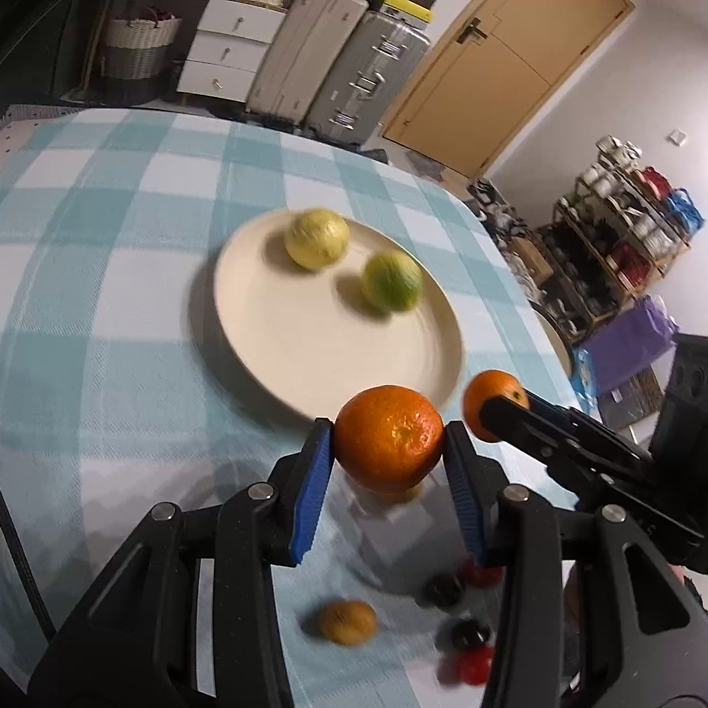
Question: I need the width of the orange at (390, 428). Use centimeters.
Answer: around 3.8 centimeters

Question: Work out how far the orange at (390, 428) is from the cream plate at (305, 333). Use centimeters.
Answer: around 13.6 centimeters

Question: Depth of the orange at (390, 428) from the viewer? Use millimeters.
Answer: around 109 millimeters

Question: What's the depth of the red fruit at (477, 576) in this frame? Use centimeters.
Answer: around 16.9 centimeters

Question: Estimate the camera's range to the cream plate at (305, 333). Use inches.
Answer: around 8.9 inches

